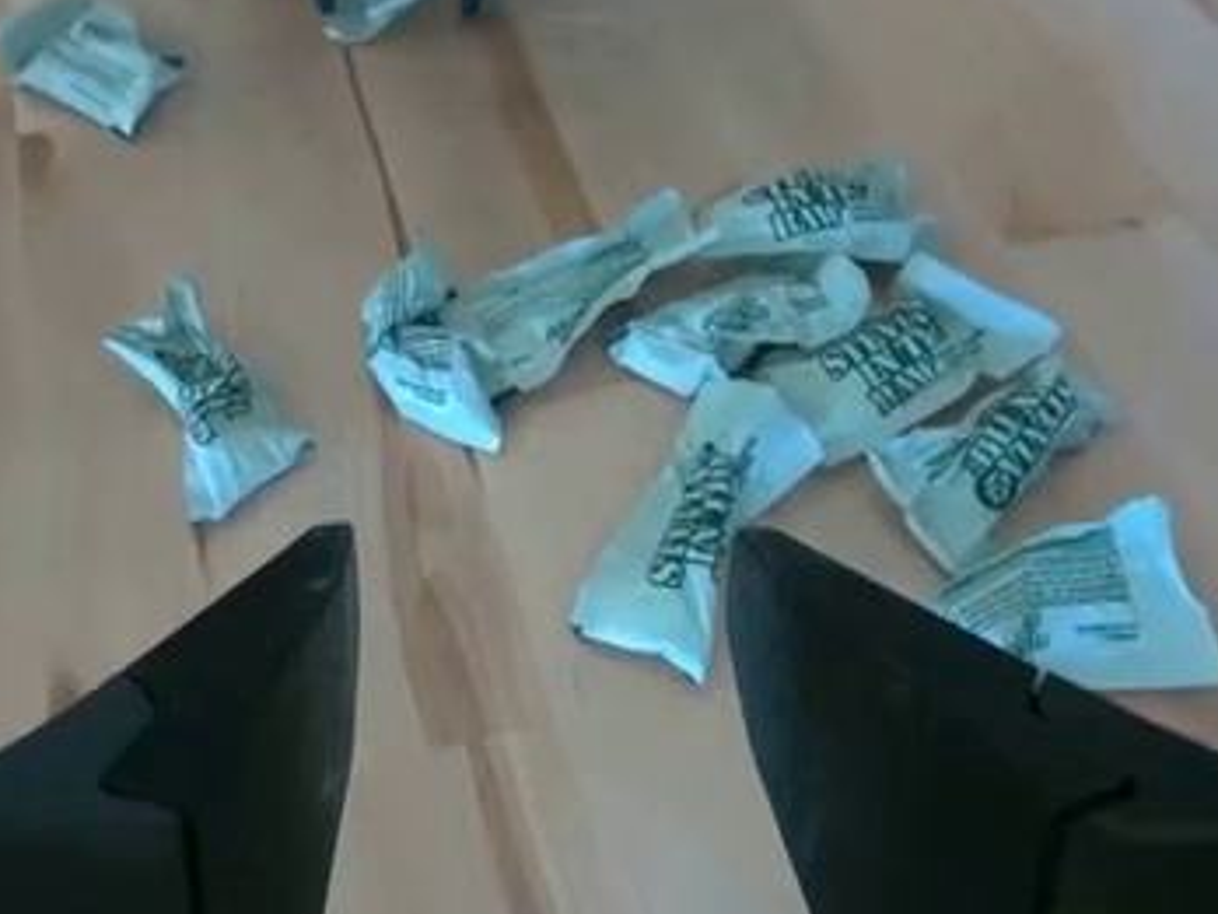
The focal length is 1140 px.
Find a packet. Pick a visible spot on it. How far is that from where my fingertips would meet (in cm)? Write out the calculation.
Where the fingertips would meet: pixel (550, 578), depth ≈ 11.0 cm
Packet: pixel (750, 453), depth ≈ 21.6 cm
Forward = object depth − fingertip depth = 21.6 − 11.0 = 10.6 cm
Right of the fingertips ≈ 4.8 cm
Down from the fingertips ≈ -0.5 cm
Straight-line distance = √(forward² + right² + down²) = √(10.6² + 4.8² + (-0.5)²) = 11.6 cm
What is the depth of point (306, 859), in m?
0.083
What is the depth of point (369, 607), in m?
0.211
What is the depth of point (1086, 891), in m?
0.056
